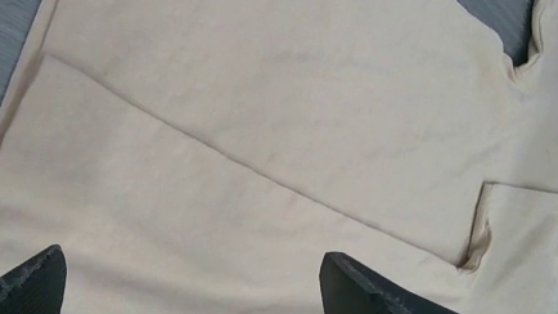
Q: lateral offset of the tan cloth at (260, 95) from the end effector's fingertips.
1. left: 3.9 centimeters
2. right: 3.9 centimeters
2
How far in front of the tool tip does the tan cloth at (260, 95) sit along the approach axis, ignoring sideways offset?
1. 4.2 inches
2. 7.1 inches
2
